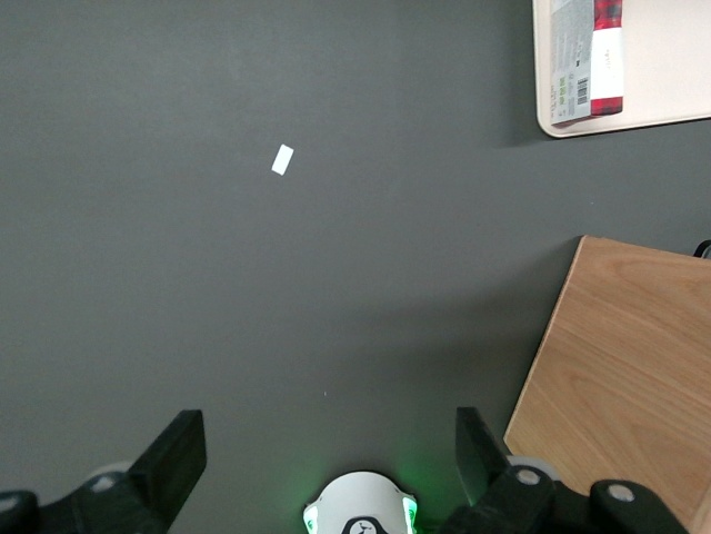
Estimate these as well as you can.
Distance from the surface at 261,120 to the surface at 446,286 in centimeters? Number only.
35.1
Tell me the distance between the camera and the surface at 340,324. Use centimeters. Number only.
64.9
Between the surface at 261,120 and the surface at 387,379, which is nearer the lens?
surface at 261,120
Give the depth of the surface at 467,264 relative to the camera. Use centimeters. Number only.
63.9
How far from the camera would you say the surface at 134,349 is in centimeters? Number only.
64.0
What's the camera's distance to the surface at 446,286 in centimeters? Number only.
64.5
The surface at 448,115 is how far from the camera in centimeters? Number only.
59.0
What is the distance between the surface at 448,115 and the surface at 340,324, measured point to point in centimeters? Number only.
33.5
